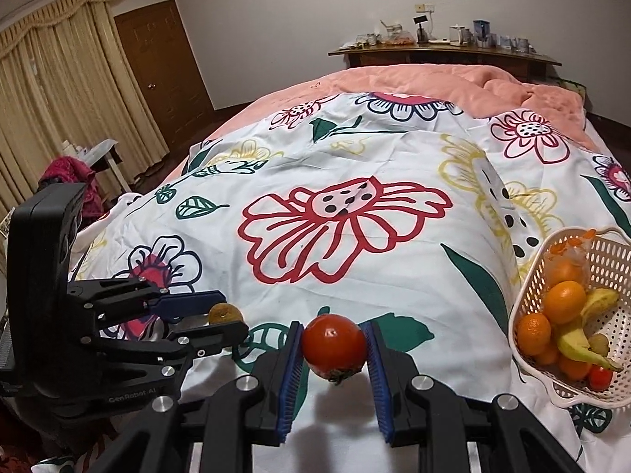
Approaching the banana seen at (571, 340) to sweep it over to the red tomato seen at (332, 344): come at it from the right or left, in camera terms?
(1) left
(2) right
(2)
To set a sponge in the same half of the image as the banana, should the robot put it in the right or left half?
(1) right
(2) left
(1)
